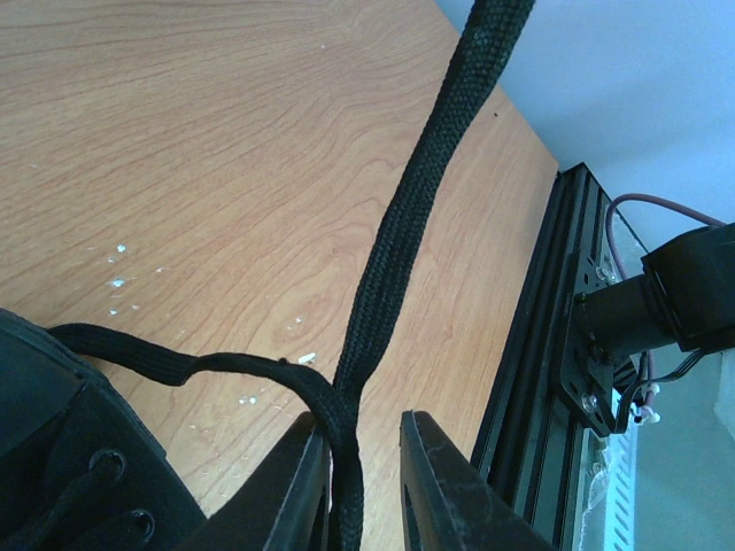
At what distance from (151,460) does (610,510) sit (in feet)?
1.105

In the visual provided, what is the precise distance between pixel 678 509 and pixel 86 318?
1.607 feet

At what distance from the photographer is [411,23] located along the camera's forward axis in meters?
0.465

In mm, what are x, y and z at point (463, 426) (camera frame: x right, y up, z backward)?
(60, -89, -269)

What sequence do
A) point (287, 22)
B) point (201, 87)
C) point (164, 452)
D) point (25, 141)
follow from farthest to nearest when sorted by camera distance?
point (287, 22) → point (201, 87) → point (25, 141) → point (164, 452)

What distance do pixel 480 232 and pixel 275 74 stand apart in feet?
0.664

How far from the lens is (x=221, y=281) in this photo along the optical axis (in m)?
0.207

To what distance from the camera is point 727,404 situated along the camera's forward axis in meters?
0.596

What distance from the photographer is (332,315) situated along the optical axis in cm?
24.1

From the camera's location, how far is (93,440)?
0.115 meters

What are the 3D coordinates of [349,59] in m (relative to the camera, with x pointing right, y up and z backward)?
(-0.011, 0.175, -0.357)

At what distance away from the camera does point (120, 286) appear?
177mm

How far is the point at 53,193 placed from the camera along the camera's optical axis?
17.6 centimetres

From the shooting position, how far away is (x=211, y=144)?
23.6 centimetres

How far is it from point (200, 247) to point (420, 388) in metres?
0.144

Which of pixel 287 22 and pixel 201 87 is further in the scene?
pixel 287 22

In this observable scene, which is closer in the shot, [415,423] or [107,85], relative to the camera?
[415,423]
